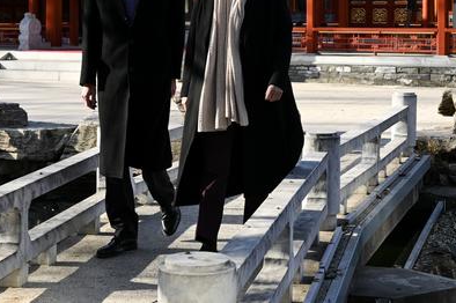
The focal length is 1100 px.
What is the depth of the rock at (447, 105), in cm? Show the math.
Edges: (447, 90), (447, 116)
True size ≈ 26.6 cm
Apparent size = 116 − 90 = 26 px
Distance = focal length × true size / apparent size = 1100 × 26.6 / 26 = 1125.4 cm
